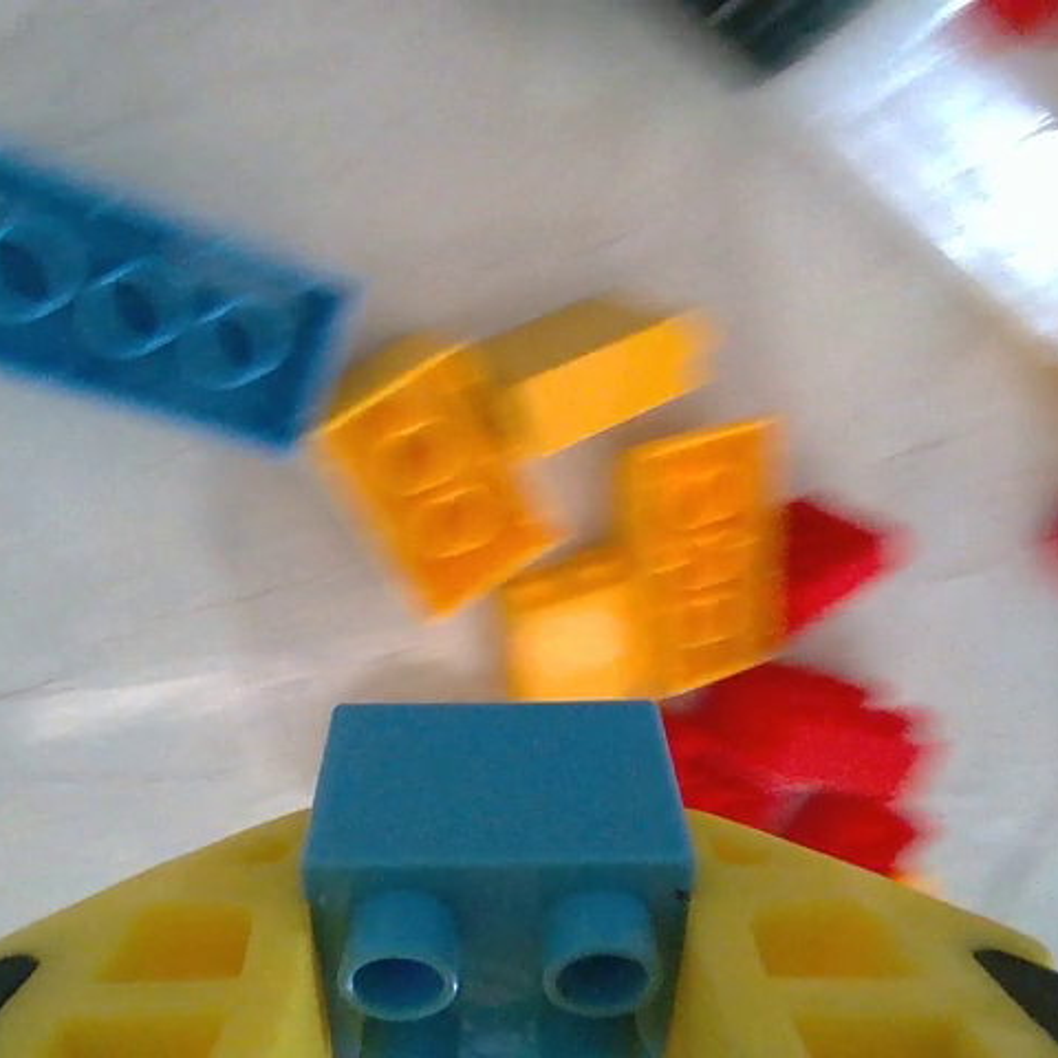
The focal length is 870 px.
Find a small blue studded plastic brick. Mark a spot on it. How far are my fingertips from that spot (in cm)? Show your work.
Where the fingertips would meet: pixel (501, 859), depth ~ 9.3 cm
Small blue studded plastic brick: pixel (34, 274), depth ~ 12.6 cm
Forward = object depth - fingertip depth = 12.6 - 9.3 = 3.3 cm
Right of the fingertips ~ -6.9 cm
Down from the fingertips ~ -7.3 cm
Distance = sqrt(forward**2 + right**2 + down**2) = sqrt(3.3**2 + (-6.9)**2 + (-7.3)**2) = 10.6 cm
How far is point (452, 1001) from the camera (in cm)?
7.7
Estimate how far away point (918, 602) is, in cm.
26.9
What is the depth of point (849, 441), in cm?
23.3
